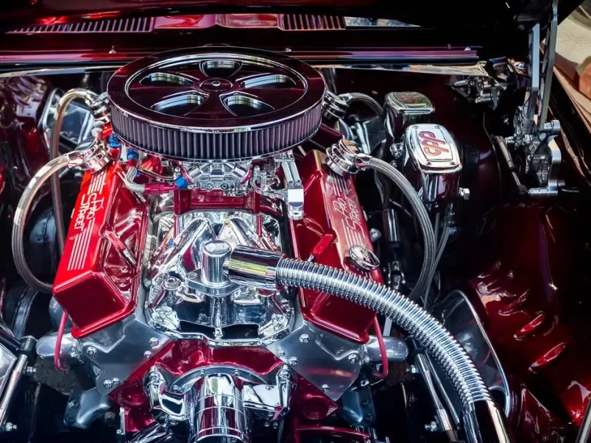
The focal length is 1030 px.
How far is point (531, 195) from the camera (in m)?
1.790
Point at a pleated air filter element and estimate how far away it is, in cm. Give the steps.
Position in the image: (216, 104)
Edges: (110, 105), (319, 102)
Size in the image = √((319 − 110)² + (105 − 102)²) = 209 px
True size ≈ 32.5 cm
Distance = focal length × true size ÷ size in the image = 1030 × 32.5 ÷ 209 = 160.2 cm
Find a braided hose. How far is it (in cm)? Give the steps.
Position in the image: (417, 216)
Edges: (380, 159), (428, 287)
Size in the image = √((428 − 380)² + (287 − 159)²) = 137 px
True size ≈ 23.5 cm
Distance = focal length × true size ÷ size in the image = 1030 × 23.5 ÷ 137 = 176.7 cm
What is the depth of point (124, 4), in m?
1.761
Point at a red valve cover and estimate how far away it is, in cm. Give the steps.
Position in the image: (341, 235)
Edges: (319, 153), (344, 336)
Size in the image = √((344 − 319)² + (336 − 153)²) = 185 px
True size ≈ 31.4 cm
Distance = focal length × true size ÷ size in the image = 1030 × 31.4 ÷ 185 = 174.8 cm
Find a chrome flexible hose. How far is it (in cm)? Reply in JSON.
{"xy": [400, 314], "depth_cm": 150.1}
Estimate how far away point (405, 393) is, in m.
1.836
